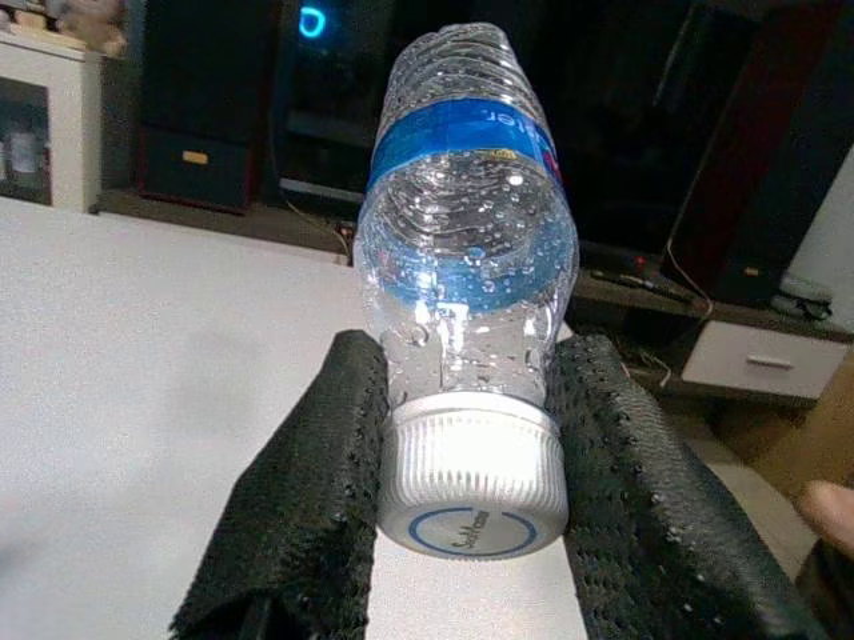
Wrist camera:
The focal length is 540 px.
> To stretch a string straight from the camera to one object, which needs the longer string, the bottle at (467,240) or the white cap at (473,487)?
the bottle
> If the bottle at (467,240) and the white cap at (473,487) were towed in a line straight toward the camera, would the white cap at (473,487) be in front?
yes
